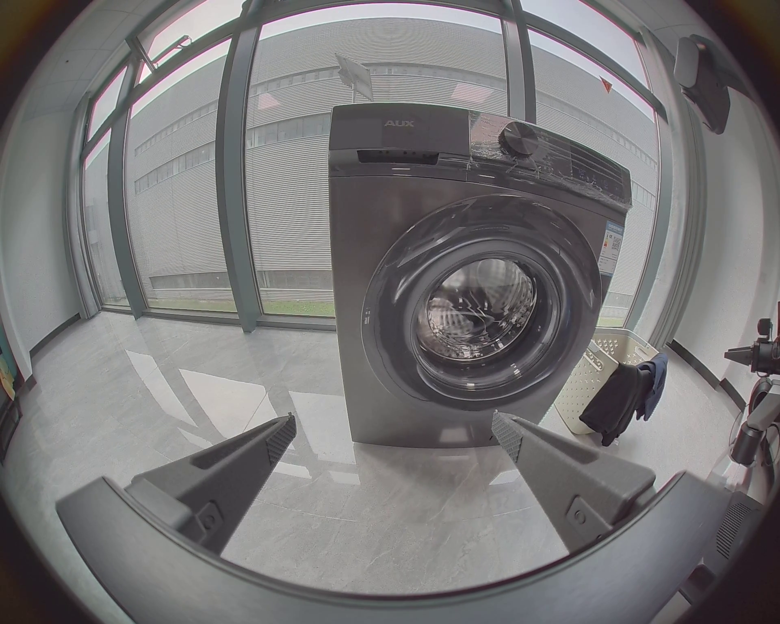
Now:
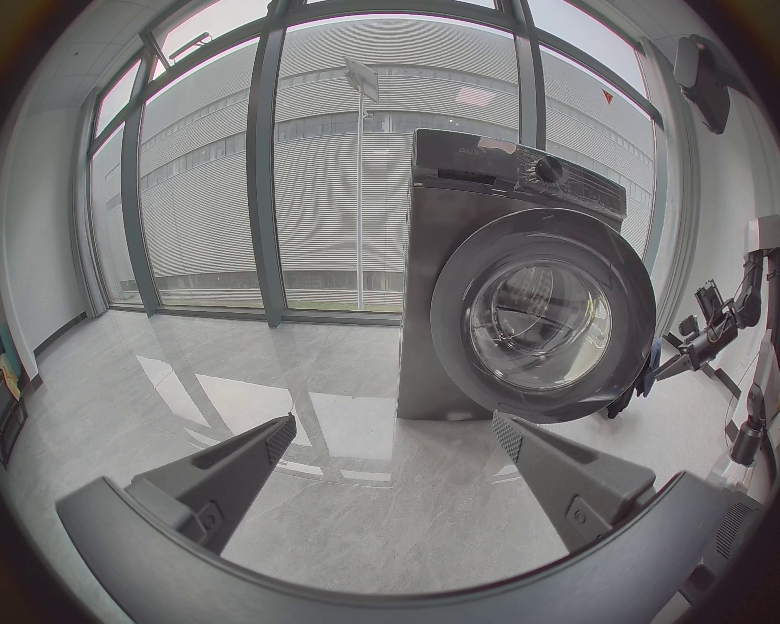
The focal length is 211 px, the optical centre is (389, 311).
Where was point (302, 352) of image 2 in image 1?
[270, 360]
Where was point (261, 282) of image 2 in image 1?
[234, 286]
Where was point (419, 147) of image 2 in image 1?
[336, 126]
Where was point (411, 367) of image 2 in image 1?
[357, 390]
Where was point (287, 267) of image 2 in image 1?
[261, 271]
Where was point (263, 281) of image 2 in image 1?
[235, 285]
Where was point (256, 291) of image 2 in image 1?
[232, 295]
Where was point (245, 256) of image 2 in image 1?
[220, 259]
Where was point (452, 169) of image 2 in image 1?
[378, 148]
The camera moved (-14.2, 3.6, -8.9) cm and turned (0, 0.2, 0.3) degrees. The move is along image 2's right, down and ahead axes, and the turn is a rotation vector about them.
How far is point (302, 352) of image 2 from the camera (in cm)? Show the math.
Same point in image 1: (270, 360)
Lens distortion: too large to triangulate
Depth by eye ≈ 104.6 cm
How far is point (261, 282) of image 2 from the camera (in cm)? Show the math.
Same point in image 1: (234, 286)
Lens distortion: too large to triangulate
Depth by eye ≈ 113.4 cm
